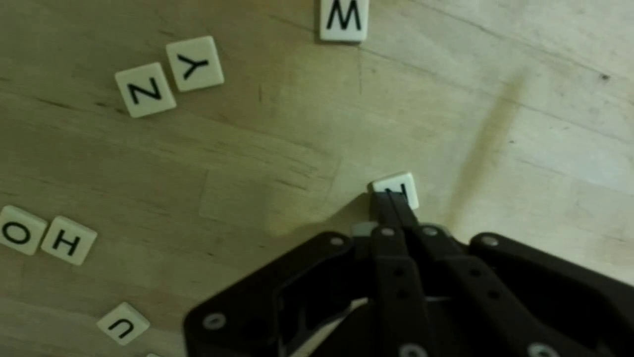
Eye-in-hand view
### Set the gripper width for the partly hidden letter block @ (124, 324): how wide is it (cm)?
2.0

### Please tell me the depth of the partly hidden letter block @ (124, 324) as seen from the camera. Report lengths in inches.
7.2

